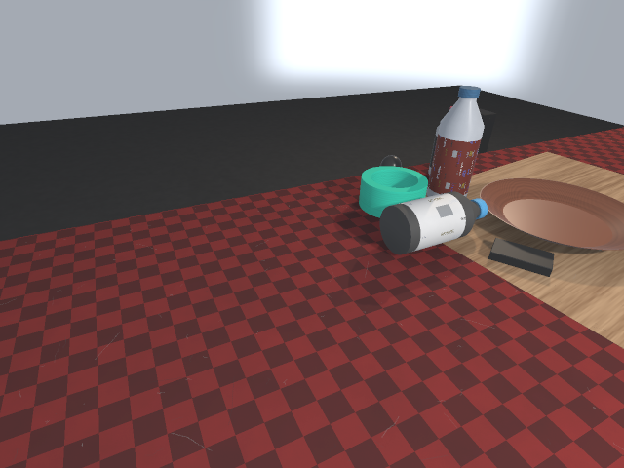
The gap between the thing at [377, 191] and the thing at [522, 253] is 4.7 inches.
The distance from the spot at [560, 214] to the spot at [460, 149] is 7.6 inches.
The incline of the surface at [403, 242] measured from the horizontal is 90°.
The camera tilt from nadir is 59°.
